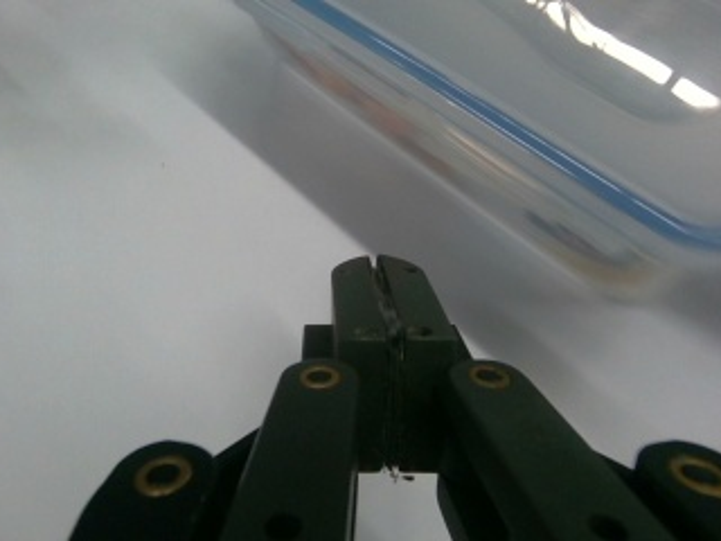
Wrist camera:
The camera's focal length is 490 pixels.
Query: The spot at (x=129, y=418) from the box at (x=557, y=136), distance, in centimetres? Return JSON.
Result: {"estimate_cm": 17.9}
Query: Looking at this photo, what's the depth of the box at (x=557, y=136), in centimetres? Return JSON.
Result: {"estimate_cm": 19.1}
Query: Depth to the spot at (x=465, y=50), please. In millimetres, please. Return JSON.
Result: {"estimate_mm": 210}
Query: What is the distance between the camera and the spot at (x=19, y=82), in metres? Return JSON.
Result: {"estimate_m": 0.210}
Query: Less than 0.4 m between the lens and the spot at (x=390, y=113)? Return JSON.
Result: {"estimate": true}
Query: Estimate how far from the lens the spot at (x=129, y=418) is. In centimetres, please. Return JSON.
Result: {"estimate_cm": 14.1}
